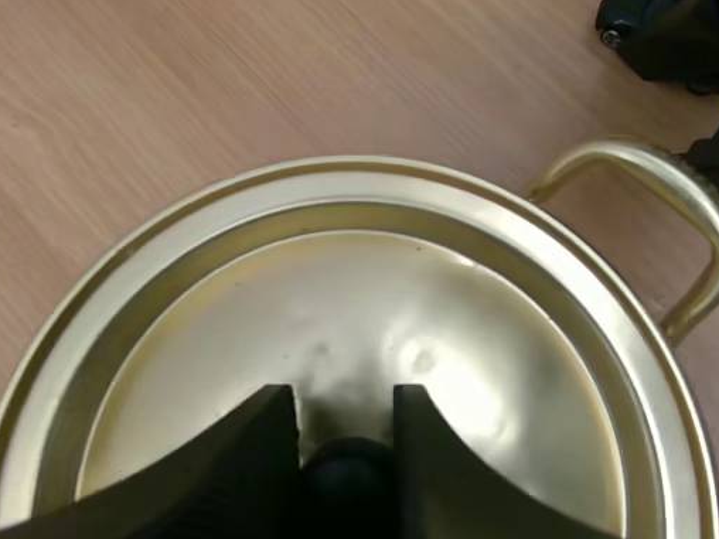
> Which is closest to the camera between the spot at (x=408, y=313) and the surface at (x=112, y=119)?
the spot at (x=408, y=313)
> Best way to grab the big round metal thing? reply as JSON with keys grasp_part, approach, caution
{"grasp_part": "looped side handle", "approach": "close the jaws across the handle bar", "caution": "smooth shiny metal may slip, and lifting from one side can tip it"}
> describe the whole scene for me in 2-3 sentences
A shiny gold-coloured round piece of metal cookware sits on a wood-grain surface, seen from above. Dark gripper fingers come in from the bottom of the view. Some black hardware is partly visible at the upper right.
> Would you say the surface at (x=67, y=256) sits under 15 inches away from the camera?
yes
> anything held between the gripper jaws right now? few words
No, nothing held
